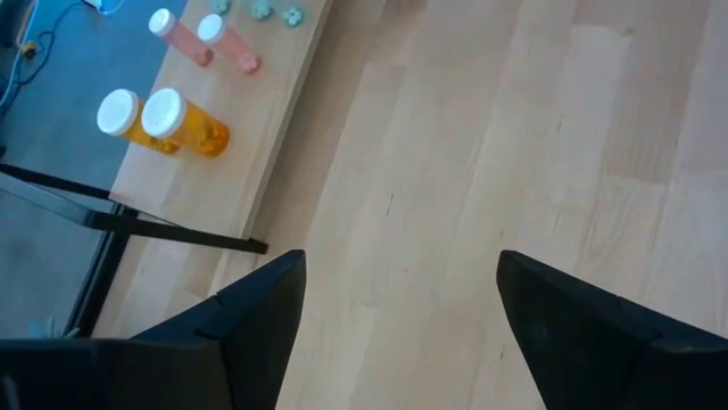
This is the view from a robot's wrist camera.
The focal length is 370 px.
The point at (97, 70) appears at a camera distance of 198.8 centimetres.
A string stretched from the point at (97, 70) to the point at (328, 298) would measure 233.8 centimetres.
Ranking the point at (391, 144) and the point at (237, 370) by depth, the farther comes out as the point at (391, 144).
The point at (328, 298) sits 34.9 centimetres from the camera.
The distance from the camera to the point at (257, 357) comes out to 7.4 centimetres.
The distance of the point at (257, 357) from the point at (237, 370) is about 0.9 centimetres.
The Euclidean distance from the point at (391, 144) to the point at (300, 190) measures 10.6 centimetres.
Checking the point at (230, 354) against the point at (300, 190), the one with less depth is the point at (230, 354).
